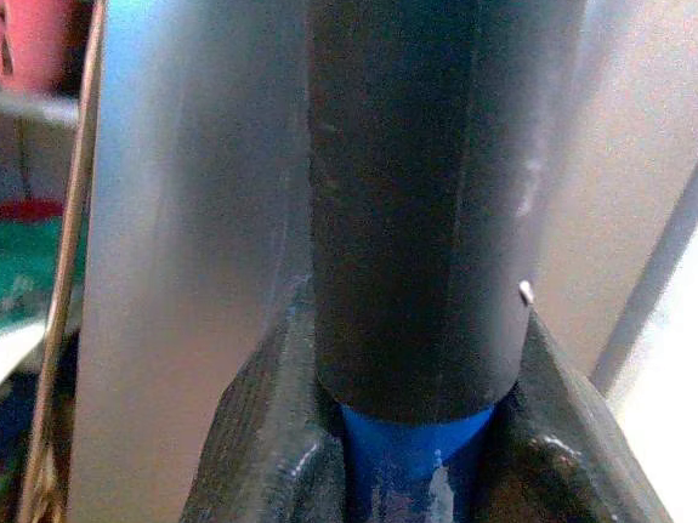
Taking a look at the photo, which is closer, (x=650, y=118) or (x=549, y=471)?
(x=549, y=471)

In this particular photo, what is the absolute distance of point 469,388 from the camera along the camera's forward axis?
57 mm

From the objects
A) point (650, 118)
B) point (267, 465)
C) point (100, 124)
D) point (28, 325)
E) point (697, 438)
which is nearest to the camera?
point (267, 465)

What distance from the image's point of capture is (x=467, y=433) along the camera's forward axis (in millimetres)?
61

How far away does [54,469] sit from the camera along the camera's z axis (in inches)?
30.06

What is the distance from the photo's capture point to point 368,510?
68 mm

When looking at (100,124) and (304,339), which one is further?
(100,124)

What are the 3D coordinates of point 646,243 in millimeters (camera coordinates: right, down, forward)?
(330, -20, 545)

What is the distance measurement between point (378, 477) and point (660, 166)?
553 mm

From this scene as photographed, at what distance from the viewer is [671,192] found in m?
0.521

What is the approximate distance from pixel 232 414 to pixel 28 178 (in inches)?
42.22

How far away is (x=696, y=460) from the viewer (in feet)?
1.887

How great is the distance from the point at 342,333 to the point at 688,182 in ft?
1.956

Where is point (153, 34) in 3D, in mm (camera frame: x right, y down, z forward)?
(-135, -156, 337)

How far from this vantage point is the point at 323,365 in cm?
6.2

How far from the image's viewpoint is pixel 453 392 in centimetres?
5.7

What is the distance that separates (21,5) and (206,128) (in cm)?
31.9

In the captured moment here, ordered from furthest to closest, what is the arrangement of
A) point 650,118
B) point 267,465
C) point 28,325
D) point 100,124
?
point 28,325 > point 650,118 > point 100,124 > point 267,465

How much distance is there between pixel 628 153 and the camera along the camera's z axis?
48.1cm

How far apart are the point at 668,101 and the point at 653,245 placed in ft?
0.539

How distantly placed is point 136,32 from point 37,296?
22.27 inches

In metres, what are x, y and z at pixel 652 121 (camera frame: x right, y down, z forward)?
(0.294, -0.135, 0.472)
